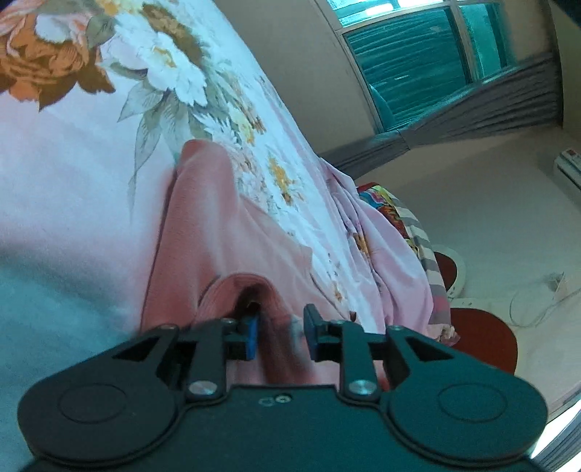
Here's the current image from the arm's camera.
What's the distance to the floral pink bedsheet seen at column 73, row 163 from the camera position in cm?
That's 8.2 centimetres.

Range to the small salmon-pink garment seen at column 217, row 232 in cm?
The small salmon-pink garment seen at column 217, row 232 sits about 13.9 centimetres away.

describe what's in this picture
A black two-fingered gripper is over a rumpled pink cloth on a floral sheet, with a teal-tinted window and a pale wall in the background.

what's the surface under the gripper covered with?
It's covered with a pale sheet that has a floral print.

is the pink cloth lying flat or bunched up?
It's bunched up and creased, with a raised fold near the gripper.

